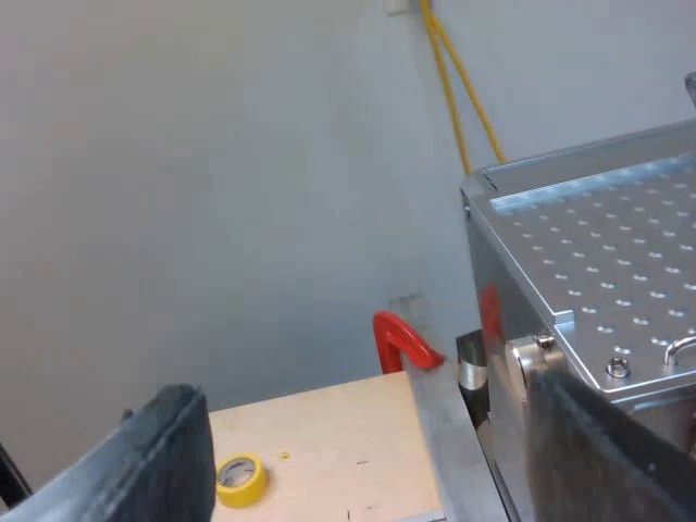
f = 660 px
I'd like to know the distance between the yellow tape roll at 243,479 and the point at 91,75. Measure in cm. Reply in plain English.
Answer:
About 44.6 cm.
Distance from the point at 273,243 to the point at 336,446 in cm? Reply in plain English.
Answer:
Looks like 25.2 cm.
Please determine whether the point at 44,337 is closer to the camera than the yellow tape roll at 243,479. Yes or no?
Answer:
no
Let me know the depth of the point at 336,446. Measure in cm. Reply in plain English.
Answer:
The depth is 73.8 cm.
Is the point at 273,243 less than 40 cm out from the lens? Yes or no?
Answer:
no
